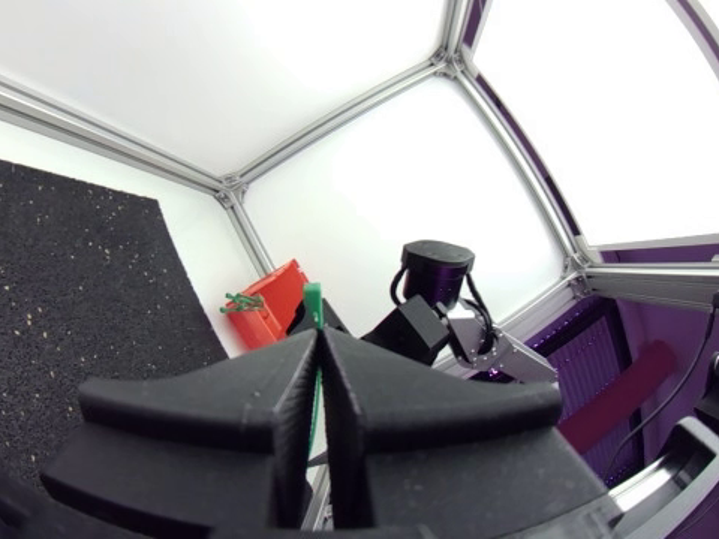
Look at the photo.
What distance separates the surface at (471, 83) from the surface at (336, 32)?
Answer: 45.6 centimeters.
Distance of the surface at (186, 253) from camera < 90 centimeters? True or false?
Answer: True.
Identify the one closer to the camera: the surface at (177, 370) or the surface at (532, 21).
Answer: The surface at (177, 370).
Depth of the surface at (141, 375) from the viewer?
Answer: 31.1 centimeters.
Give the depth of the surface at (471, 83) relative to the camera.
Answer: 82.0 centimeters.
